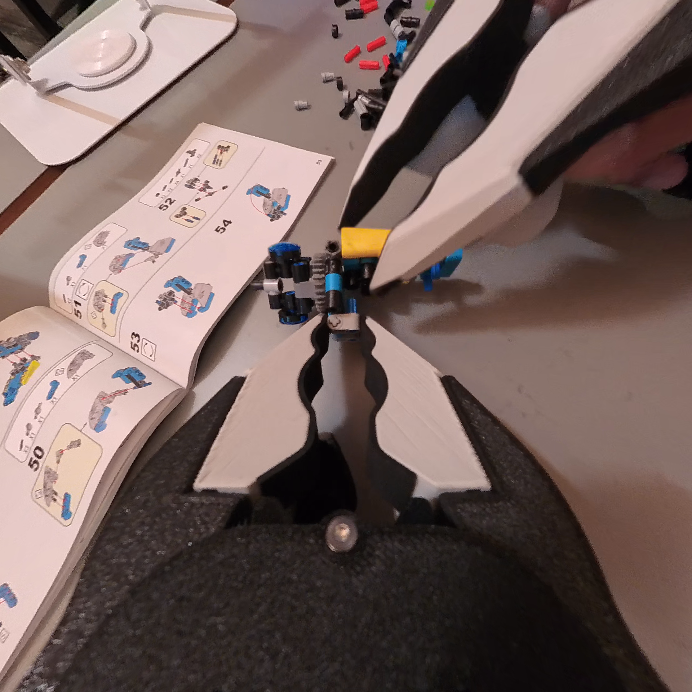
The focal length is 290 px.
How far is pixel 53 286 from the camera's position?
0.192m

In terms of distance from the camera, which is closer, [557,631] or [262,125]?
[557,631]

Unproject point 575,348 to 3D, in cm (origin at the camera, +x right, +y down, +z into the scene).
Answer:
(11.6, 0.1, 14.7)

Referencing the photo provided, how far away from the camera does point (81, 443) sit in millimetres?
145

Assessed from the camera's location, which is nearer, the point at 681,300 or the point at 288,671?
the point at 288,671

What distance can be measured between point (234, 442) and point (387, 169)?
0.413 ft

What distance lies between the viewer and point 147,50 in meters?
0.274

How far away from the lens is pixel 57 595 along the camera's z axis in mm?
145

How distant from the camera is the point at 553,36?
0.253ft

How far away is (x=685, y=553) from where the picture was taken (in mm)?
117

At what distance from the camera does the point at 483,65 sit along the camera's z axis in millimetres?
103

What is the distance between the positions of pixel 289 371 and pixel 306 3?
37.4 centimetres

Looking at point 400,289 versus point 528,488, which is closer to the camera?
point 528,488

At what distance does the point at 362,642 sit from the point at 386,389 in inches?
2.28

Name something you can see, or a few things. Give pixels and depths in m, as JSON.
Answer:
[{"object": "open paper building booklet", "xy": [180, 239], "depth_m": 0.195}, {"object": "small toy model", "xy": [299, 276], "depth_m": 0.137}, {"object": "grey tabletop", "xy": [524, 374], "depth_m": 0.147}]

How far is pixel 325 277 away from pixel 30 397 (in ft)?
0.571

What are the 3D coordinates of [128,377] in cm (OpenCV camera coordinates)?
(-12.1, 1.7, 16.1)

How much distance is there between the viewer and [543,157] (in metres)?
0.076
